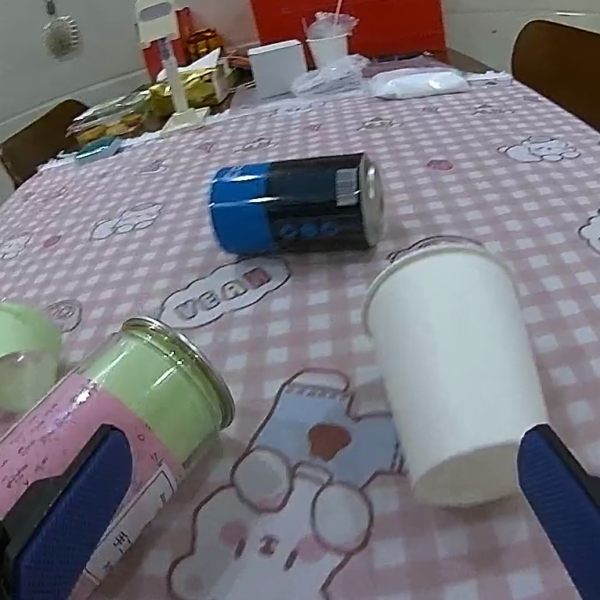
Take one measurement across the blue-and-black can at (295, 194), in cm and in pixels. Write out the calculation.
Real size ≈ 6.2 cm
Edge pixels: (294, 160), (298, 252)
Apparent size = √((298 - 294)² + (252 - 160)²) = 92 px
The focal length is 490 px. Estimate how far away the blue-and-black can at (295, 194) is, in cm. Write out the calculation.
Distance = focal length · real size / apparent size = 490 · 6.2 / 92 = 33.0 cm
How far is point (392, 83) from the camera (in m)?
0.650
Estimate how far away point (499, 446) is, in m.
0.141
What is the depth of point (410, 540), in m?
0.169
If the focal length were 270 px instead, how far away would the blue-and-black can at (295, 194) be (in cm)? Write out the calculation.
Distance = focal length · real size / apparent size = 270 · 6.2 / 92 = 18.2 cm
